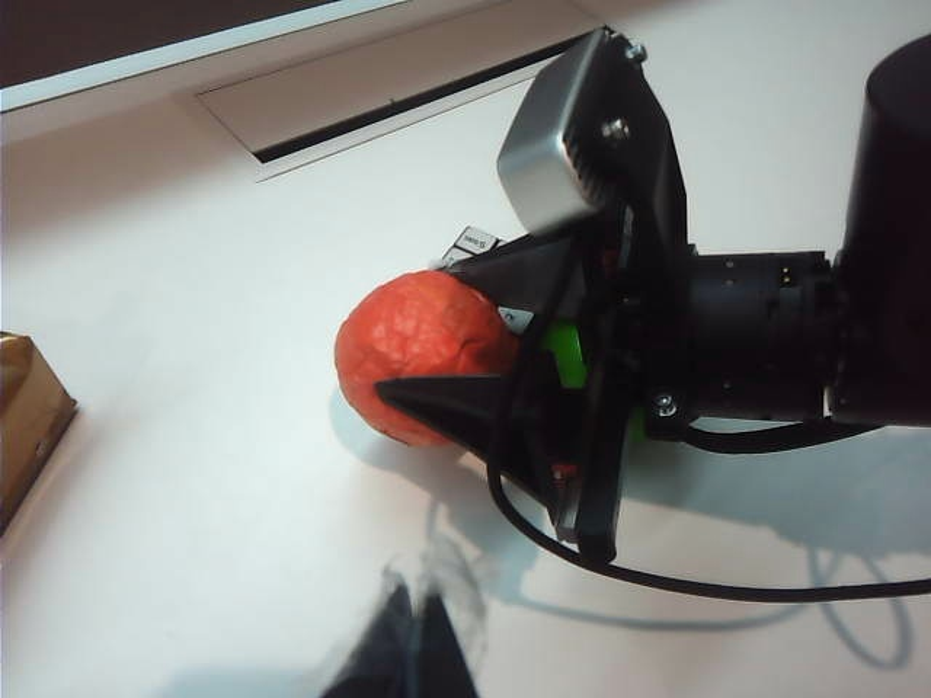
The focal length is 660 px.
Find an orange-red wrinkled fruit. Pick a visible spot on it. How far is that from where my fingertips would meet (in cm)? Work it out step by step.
Where the fingertips would meet: at (413, 615), depth: about 9.5 cm
Orange-red wrinkled fruit: at (422, 323), depth: about 25.5 cm
Forward = object depth - fingertip depth = 25.5 - 9.5 = 16.0 cm
Right of the fingertips: about -1.2 cm
Down from the fingertips: about -4.8 cm
Total distance = sqrt(forward^2 + right^2 + down^2) = sqrt(16.0^2 + (-1.2)^2 + (-4.8)^2) = 16.7 cm
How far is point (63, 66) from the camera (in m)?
0.440
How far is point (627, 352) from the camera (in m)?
0.223
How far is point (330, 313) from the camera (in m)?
0.375
